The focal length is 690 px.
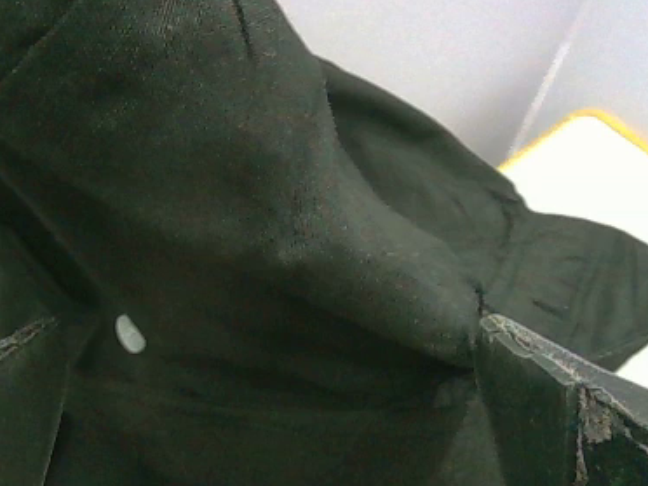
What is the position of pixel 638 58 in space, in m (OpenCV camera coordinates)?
(0.252, -0.149, 0.570)

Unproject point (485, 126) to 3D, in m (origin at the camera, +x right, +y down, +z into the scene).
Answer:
(0.149, -0.109, 0.654)

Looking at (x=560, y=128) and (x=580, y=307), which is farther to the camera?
(x=560, y=128)

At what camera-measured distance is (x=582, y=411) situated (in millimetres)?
100

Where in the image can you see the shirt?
(230, 180)

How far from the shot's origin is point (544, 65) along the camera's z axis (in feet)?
2.082

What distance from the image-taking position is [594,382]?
0.343ft

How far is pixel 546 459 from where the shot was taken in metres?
0.113

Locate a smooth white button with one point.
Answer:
(128,333)

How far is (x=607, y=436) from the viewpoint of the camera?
0.305 ft

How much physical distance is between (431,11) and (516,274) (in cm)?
34.4

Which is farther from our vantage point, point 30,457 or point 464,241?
point 464,241

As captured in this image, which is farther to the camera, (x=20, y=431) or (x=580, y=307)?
(x=580, y=307)

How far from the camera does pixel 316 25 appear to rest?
1.659ft

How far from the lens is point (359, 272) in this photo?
13.6 cm

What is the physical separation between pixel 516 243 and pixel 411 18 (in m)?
0.319

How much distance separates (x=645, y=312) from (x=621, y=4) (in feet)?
1.381

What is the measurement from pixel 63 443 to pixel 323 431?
88 mm

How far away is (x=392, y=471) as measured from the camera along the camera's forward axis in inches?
7.22
